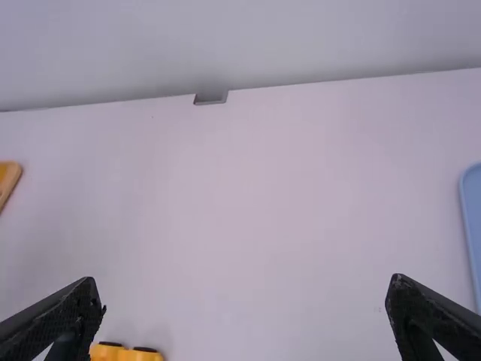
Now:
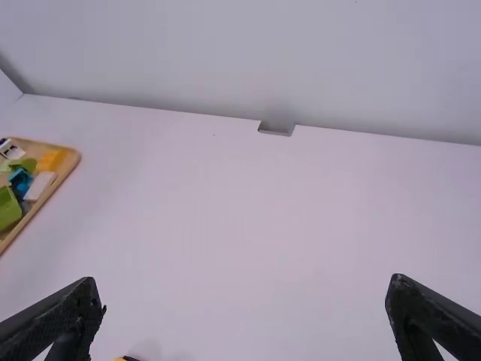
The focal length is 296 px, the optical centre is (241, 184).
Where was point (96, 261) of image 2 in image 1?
[58, 264]
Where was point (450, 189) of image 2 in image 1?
[375, 120]
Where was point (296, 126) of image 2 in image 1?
[230, 92]
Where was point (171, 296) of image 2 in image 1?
[136, 278]
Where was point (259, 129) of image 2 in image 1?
[195, 102]
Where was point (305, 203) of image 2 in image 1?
[247, 162]
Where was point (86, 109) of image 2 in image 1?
[18, 119]
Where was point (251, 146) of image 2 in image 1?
[189, 120]
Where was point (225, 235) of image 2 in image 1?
[177, 209]
